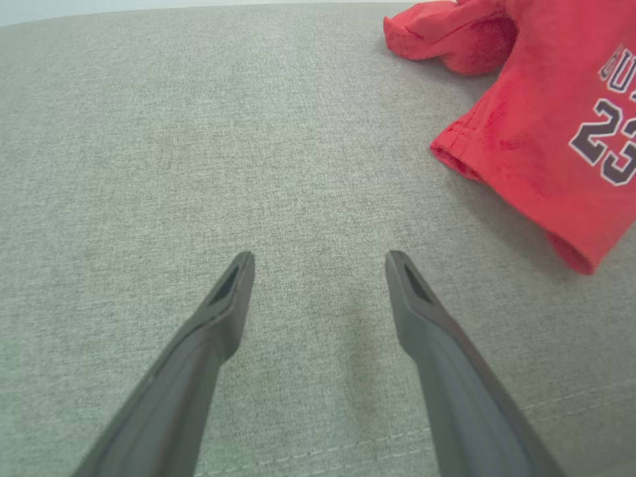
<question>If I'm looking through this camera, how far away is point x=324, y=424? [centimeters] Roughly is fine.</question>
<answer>12 cm</answer>
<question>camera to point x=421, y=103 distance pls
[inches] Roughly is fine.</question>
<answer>8 in</answer>
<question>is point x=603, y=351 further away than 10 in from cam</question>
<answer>no</answer>
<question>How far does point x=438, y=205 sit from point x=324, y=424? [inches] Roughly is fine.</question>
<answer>5 in</answer>
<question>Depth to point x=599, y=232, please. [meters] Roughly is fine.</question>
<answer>0.14 m</answer>
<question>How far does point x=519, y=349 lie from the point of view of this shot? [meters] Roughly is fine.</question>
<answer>0.13 m</answer>
